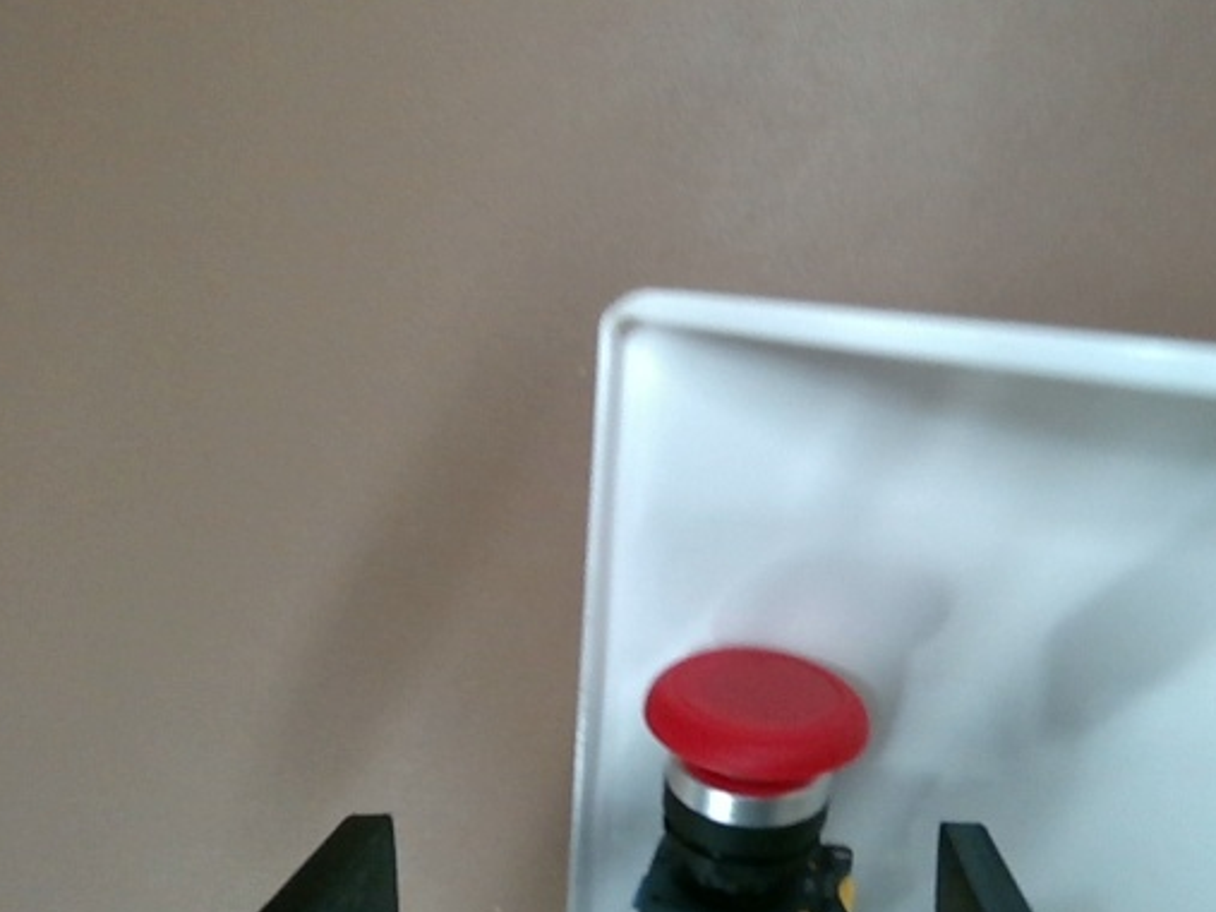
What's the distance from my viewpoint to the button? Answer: Approximately 6.2 in.
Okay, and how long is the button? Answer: Approximately 1.5 in.
